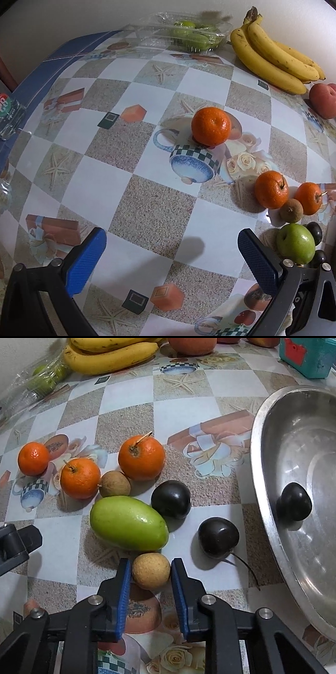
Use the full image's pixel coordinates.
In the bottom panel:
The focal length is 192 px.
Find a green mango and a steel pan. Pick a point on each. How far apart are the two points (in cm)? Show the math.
Green mango: at (129, 523), depth: about 11.7 cm
Steel pan: at (258, 456), depth: about 10.6 cm
Offset in the image plane: about 9.4 cm
Depth offset = 11.7 - 10.6 = 1.1 cm
Distance = sqrt(offset in the image plane^2 + depth offset^2) = sqrt(9.4^2 + 1.1^2) = 9.5 cm
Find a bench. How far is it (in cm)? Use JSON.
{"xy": [124, 402], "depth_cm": 19.7}
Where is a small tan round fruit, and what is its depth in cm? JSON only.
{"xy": [151, 570], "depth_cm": 11.4}
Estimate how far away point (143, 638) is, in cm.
11.9
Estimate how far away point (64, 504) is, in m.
0.18
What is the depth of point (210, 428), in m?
0.16
